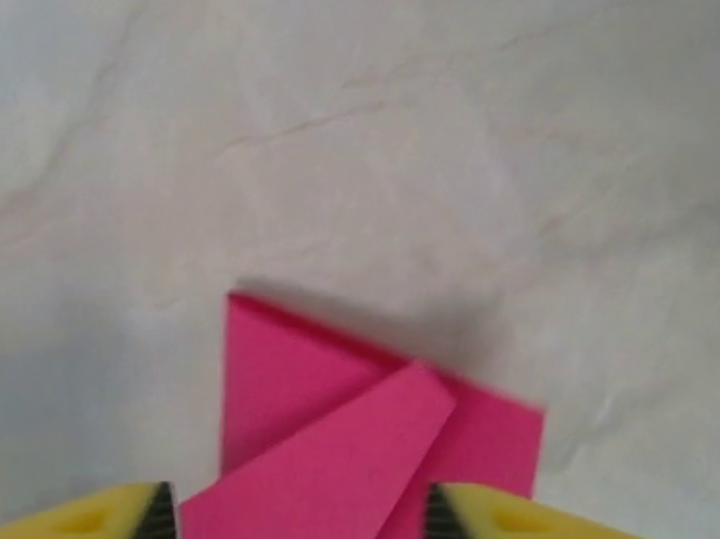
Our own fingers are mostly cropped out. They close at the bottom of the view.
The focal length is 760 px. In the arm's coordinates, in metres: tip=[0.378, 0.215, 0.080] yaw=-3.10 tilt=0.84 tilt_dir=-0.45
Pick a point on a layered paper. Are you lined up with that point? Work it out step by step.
Layered paper: pixel (316, 410)
Spot straight below the gripper: (566, 390)
Error right in the image ≈ -0.064 m
Error up in the image ≈ -0.017 m
Image right, in the arm's axes = (cos(yaw), sin(yaw)) = (cos(-3.10), sin(-3.10)) = (-0.999, -0.042)
Image up, in the arm's axes = (-sin(yaw), cos(yaw)) = (0.042, -0.999)
Move = error right × image right + error up × image up = -0.064 × (-0.999, -0.042) + (-0.017) × (0.042, -0.999) = (0.063, 0.020) m
New position = tip + move = (0.378, 0.215) + (0.063, 0.020) = (0.441, 0.235) m
Distance to move = √(0.063² + 0.020²) = 0.066 m
Lined up (within 0.02 m)? 0.066 ≥ 0.02, so no
